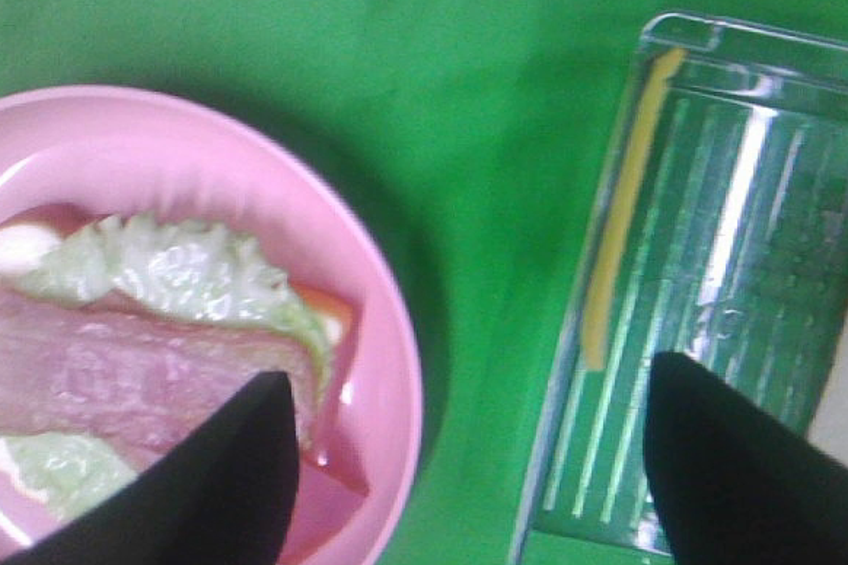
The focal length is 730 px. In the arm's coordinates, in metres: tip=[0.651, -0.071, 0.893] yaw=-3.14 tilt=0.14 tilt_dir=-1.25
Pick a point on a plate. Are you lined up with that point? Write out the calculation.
Plate: pixel (102, 150)
Where the gripper would land: (466, 215)
Gap right in the picture ≈ -0.128 m
Gap up in the picture ≈ 0.023 m
Picture right, in the arm's axes = (cos(yaw), sin(yaw)) = (cos(-3.14), sin(-3.14)) = (-1.000, -0.002)
Picture up, in the arm's axes = (-sin(yaw), cos(yaw)) = (0.002, -1.000)
Move = gap right × picture right + gap up × picture up = -0.128 × (-1.000, -0.002) + 0.023 × (0.002, -1.000) = (0.128, -0.023) m
Goal = tip + move = (0.651, -0.071) + (0.128, -0.023) = (0.779, -0.094) m
Length of the move = √(0.128² + (-0.023)²) = 0.130 m
Lined up (within 0.02 m)? 0.130 ≥ 0.02, so no
